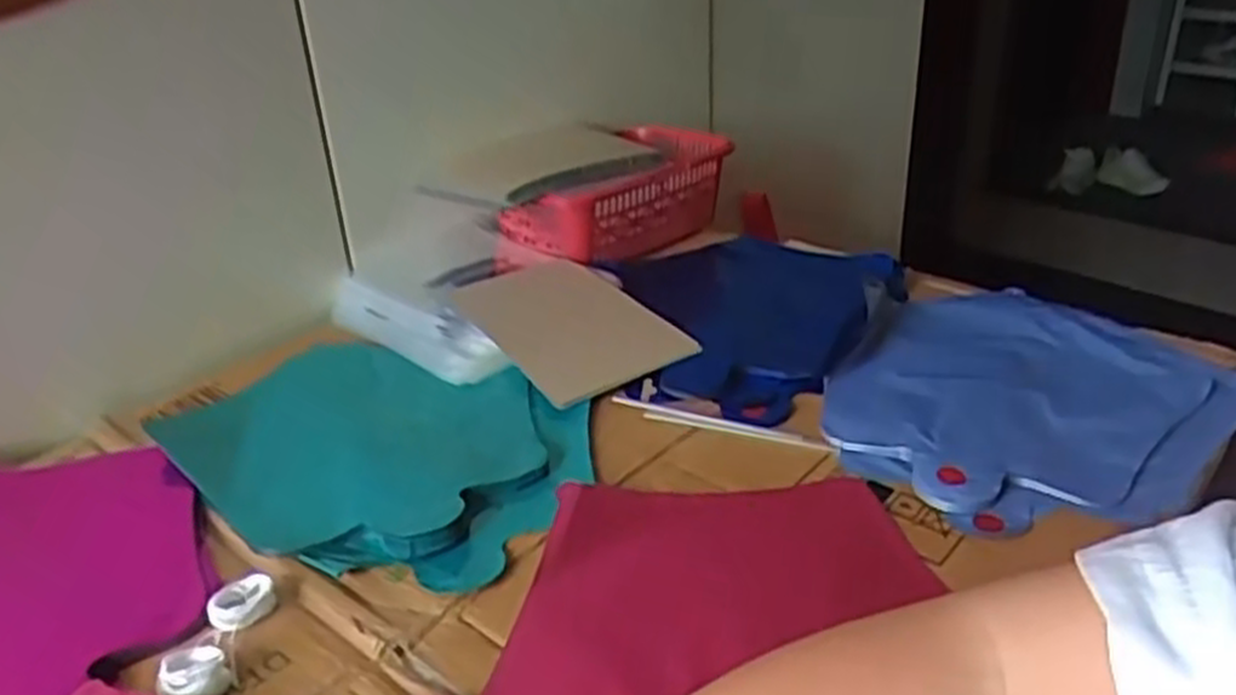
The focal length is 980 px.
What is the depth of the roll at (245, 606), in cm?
47.0
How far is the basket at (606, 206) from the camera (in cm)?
85.8
